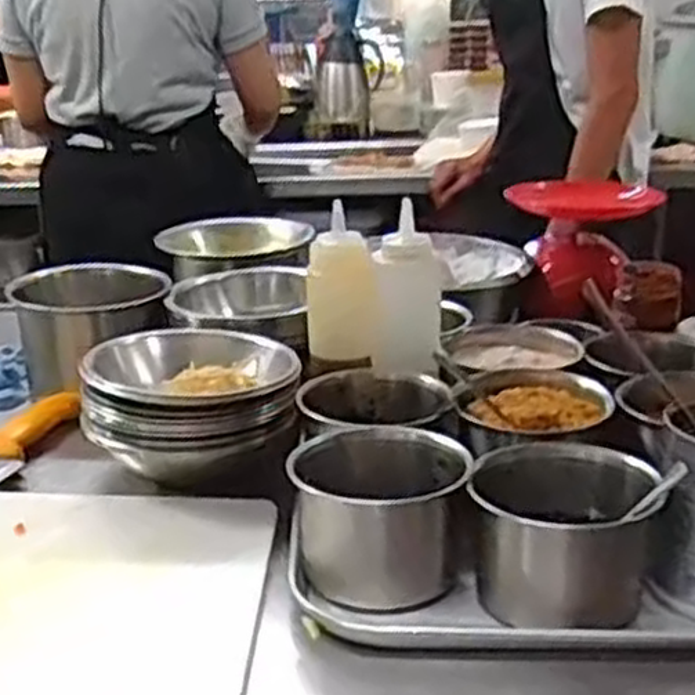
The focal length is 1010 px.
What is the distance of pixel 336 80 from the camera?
8.298 feet

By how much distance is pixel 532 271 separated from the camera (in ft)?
3.603

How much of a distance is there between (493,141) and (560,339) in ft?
3.599

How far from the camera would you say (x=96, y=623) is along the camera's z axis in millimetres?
621

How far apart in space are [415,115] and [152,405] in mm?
1851

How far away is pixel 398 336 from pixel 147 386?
0.694 ft

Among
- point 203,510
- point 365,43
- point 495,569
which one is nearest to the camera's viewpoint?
point 495,569

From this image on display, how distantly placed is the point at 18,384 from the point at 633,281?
1.956 feet

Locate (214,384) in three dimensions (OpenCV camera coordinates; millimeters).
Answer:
(-110, 32, 832)

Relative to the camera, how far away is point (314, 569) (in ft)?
2.129

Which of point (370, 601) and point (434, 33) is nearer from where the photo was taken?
point (370, 601)

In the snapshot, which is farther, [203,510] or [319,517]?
[203,510]

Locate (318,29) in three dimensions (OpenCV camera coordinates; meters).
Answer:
(-0.073, -0.771, 2.568)

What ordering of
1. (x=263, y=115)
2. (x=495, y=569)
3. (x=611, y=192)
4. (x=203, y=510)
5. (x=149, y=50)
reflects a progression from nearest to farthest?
(x=495, y=569), (x=203, y=510), (x=611, y=192), (x=149, y=50), (x=263, y=115)

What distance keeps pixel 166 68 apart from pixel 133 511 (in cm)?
116.1

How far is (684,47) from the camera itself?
233.2 cm

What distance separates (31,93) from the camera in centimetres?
179.0

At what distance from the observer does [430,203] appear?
6.717 ft

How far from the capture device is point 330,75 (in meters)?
2.546

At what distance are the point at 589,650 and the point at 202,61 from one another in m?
1.406

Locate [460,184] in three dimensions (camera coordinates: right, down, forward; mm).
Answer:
(216, -307, 1980)

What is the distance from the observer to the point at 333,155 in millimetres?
2207

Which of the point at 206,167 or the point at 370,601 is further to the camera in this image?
the point at 206,167
